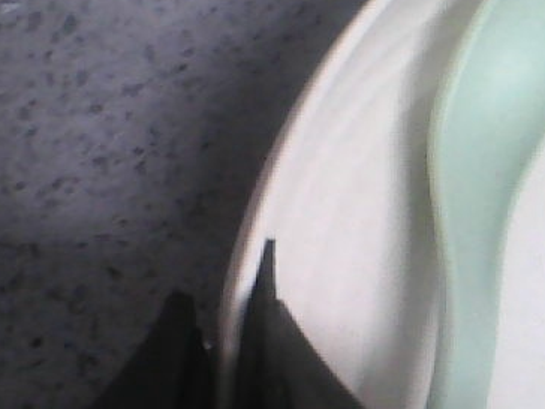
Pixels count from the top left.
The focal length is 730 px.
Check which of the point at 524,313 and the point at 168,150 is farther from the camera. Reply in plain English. Looking at the point at 524,313 and the point at 168,150, the one further back is the point at 524,313.
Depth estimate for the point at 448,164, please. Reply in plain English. In this image, the depth of the point at 448,164 is roughly 16.8 cm.
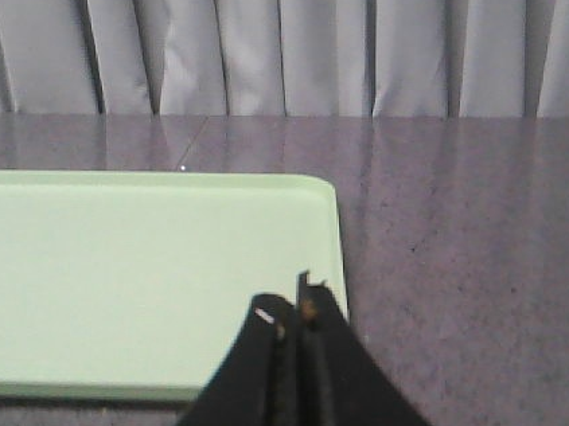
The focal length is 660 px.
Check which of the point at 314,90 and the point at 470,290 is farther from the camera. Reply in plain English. Looking at the point at 314,90 and the point at 470,290, the one further back is the point at 314,90.
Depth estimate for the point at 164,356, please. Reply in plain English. In this image, the depth of the point at 164,356 is roughly 32.0 cm.
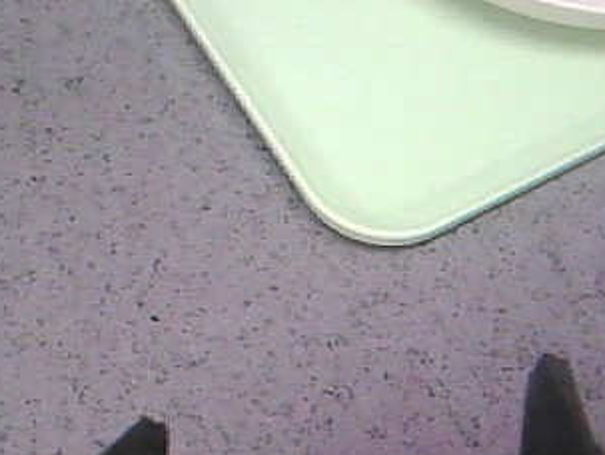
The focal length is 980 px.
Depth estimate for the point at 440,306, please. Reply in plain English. In this image, the depth of the point at 440,306 is roughly 33.8 cm.
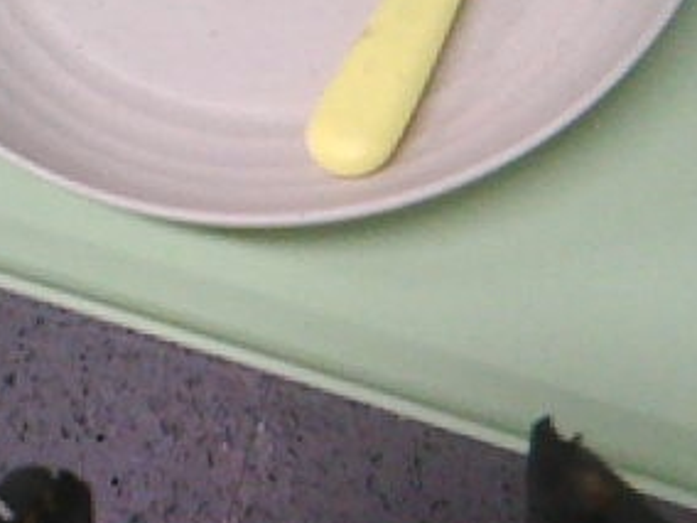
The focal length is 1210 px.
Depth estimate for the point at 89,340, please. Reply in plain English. In this image, the depth of the point at 89,340 is roughly 28.8 cm.
